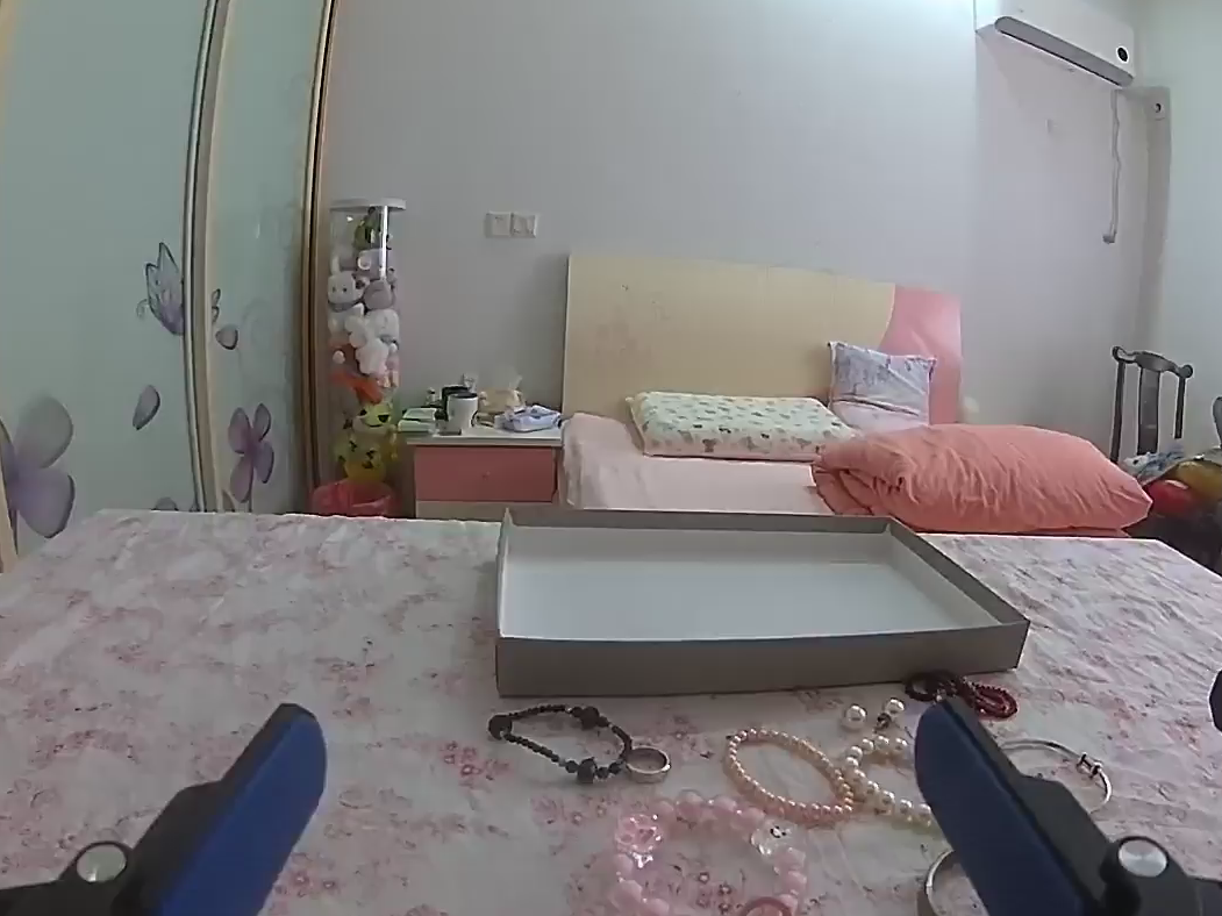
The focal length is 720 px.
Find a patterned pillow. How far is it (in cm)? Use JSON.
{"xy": [673, 423], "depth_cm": 204.9}
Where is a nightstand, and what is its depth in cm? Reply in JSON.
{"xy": [486, 471], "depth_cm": 213.3}
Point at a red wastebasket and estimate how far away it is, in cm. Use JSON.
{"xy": [344, 496], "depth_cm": 207.5}
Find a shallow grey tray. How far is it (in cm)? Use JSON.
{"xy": [609, 601], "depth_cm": 47.1}
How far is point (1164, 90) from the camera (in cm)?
215.8
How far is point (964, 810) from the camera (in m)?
0.088
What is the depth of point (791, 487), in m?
1.819
